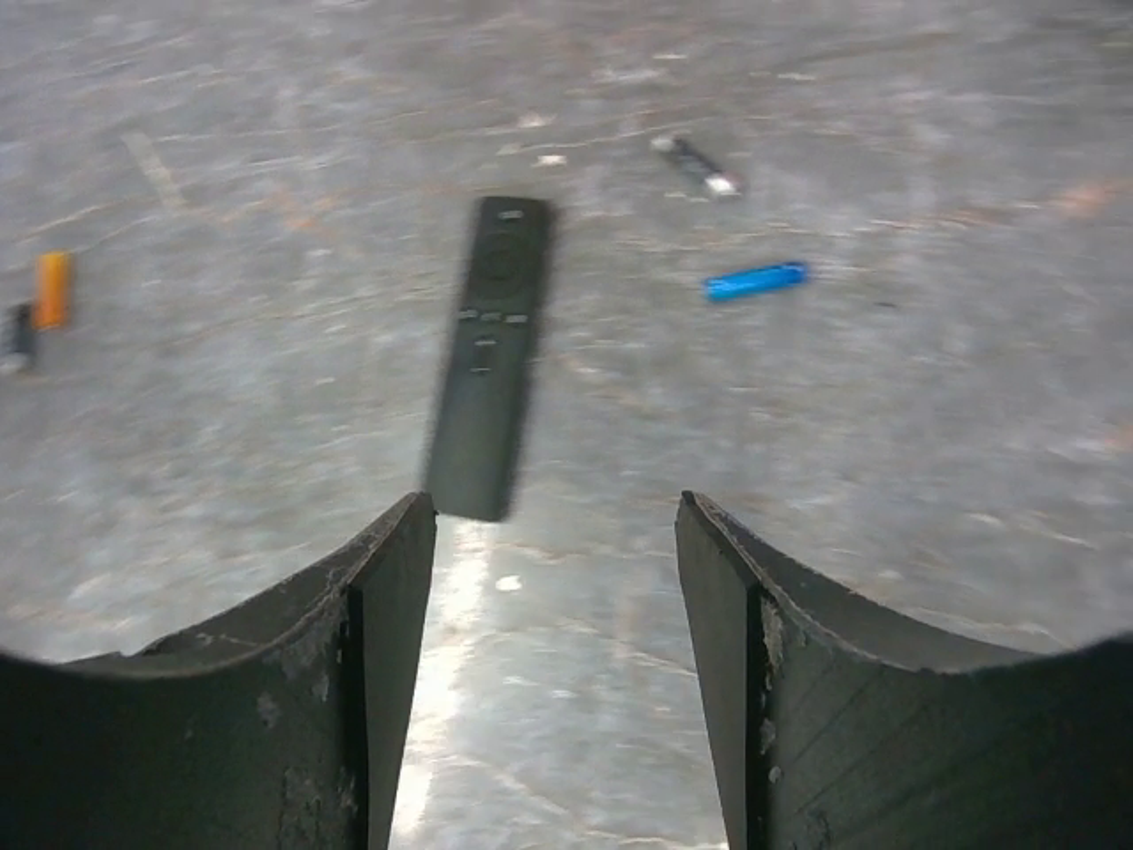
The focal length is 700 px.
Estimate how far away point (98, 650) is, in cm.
34.1
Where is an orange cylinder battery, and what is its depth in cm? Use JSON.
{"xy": [53, 300], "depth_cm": 37.9}
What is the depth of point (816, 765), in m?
0.071
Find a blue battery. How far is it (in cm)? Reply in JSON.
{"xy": [785, 275], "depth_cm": 29.6}
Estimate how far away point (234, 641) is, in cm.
7.7
